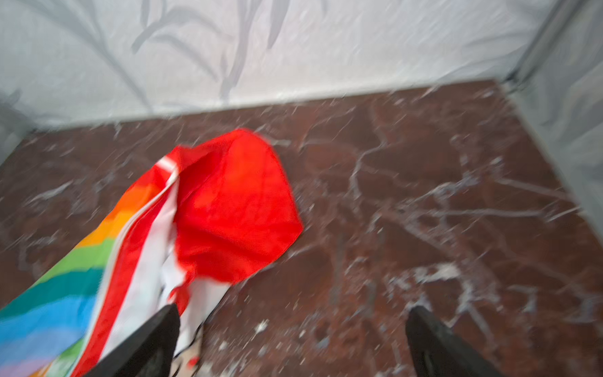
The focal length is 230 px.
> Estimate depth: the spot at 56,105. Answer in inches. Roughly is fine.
About 22 in.
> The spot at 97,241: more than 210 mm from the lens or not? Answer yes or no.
Yes.
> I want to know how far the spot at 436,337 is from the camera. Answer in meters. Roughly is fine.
About 0.08 m.
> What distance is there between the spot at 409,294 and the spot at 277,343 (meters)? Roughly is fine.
About 0.17 m.
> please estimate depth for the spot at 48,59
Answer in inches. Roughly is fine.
About 18 in.
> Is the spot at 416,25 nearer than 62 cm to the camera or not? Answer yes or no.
Yes.
